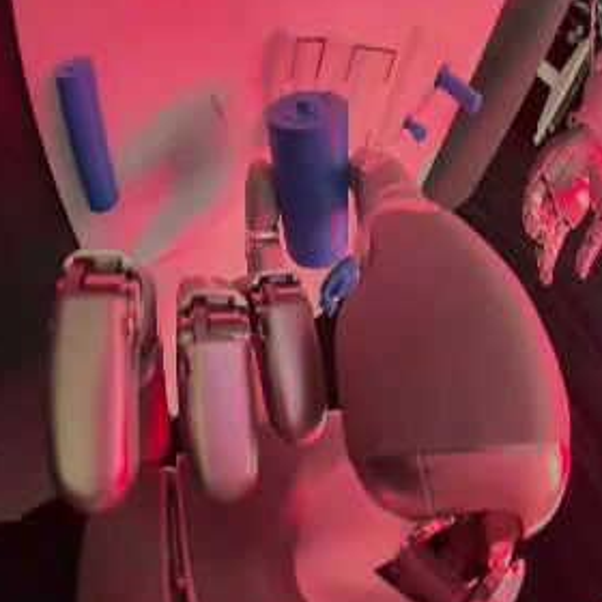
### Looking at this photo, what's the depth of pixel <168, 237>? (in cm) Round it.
16 cm.

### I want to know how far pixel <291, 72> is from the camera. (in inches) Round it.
5 in.

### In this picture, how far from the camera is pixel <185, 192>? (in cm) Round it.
14 cm.

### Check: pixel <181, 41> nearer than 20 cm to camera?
Yes.

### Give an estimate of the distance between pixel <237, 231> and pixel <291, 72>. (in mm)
94 mm.

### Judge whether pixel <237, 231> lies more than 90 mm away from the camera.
Yes.

